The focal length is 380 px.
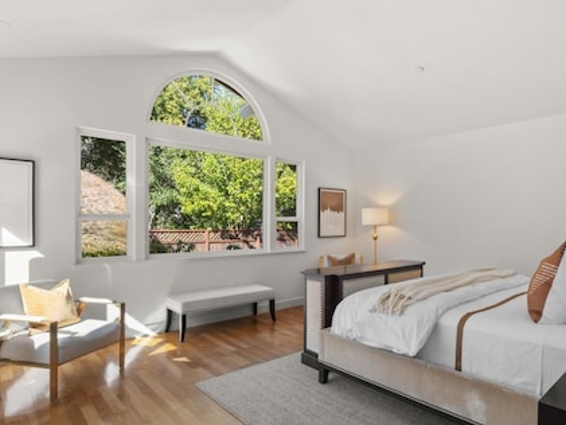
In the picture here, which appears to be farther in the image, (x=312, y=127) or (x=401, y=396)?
(x=312, y=127)

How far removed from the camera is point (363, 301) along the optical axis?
2583mm

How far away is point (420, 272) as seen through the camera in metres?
3.71

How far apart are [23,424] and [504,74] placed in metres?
4.79

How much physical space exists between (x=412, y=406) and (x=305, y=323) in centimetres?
107

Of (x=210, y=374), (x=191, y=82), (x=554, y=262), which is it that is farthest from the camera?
(x=191, y=82)

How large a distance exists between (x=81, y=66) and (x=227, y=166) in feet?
6.08

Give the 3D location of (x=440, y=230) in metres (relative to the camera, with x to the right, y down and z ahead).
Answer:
(2.19, 0.25, 5.02)

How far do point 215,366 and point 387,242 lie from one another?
3449mm

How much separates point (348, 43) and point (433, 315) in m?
2.99

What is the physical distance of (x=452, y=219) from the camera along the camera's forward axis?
16.0 ft

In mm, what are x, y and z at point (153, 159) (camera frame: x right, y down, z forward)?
(-1437, -594, 4559)

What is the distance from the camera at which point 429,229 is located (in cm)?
516

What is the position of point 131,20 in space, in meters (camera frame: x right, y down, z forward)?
(-1.22, -1.56, 3.35)

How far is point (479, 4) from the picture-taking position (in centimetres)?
302

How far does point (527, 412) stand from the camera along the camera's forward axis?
1670 millimetres

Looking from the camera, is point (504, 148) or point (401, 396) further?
point (504, 148)

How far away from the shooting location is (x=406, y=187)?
5.50 meters

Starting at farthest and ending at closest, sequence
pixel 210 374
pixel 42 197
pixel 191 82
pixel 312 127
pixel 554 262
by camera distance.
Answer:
pixel 312 127 → pixel 191 82 → pixel 42 197 → pixel 210 374 → pixel 554 262

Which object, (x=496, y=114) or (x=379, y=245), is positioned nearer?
(x=496, y=114)

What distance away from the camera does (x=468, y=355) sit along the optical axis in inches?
76.6

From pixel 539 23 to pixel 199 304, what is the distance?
4117mm

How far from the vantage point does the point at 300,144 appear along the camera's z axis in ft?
18.7
